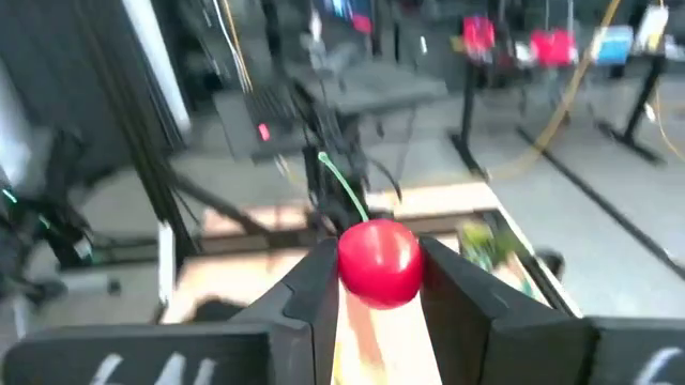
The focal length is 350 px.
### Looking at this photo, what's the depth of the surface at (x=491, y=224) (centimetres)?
83.3 centimetres

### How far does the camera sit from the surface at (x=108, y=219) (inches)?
99.2 inches

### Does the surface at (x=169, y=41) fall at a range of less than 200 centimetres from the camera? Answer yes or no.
No

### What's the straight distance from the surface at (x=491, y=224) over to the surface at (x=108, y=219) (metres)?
2.693 metres

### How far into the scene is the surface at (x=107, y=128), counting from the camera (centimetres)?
289.2 centimetres

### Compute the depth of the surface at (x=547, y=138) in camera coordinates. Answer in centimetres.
321.7 centimetres

